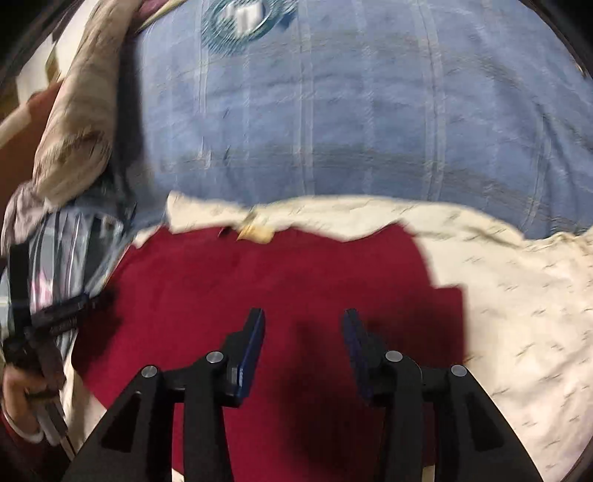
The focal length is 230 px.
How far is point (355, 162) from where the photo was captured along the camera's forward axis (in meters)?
0.24

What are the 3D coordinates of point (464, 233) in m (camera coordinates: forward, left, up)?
(0.226, -0.202, 0.024)

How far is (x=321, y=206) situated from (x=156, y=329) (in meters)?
0.23

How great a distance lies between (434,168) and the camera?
21.3cm

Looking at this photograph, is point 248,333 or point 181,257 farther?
point 181,257

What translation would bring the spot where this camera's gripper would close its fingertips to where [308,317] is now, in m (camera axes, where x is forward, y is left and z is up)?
(0.048, -0.005, -0.015)

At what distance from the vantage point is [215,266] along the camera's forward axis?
0.23m

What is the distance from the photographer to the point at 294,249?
238 millimetres

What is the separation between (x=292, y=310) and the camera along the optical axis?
184 mm

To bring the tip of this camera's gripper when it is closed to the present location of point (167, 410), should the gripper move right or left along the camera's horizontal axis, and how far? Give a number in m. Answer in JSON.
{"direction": "left", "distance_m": 0.047}

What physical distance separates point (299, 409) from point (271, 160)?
0.878ft

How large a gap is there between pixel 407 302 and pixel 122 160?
21.80 inches

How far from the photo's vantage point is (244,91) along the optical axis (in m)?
0.24

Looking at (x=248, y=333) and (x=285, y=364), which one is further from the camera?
(x=285, y=364)

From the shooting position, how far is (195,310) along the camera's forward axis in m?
0.19

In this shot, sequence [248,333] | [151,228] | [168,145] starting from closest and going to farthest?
[248,333] < [168,145] < [151,228]

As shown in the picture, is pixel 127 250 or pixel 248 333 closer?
pixel 248 333

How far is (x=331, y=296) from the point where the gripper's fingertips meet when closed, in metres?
0.07

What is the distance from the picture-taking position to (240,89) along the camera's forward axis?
0.780 ft

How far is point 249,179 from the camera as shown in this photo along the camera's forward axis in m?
0.29

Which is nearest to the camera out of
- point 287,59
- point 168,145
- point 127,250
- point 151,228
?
point 287,59

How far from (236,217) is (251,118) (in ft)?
0.47

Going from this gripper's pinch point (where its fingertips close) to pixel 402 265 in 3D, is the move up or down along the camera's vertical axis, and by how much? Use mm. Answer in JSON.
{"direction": "up", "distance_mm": 25}

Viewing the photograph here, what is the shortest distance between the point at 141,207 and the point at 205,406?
0.49 metres

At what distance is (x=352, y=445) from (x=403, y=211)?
0.784 feet

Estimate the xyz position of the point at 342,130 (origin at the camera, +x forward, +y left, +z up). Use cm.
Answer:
(23.0, -4.8, 14.0)

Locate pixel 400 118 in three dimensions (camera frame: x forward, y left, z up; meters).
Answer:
(0.202, -0.111, 0.148)
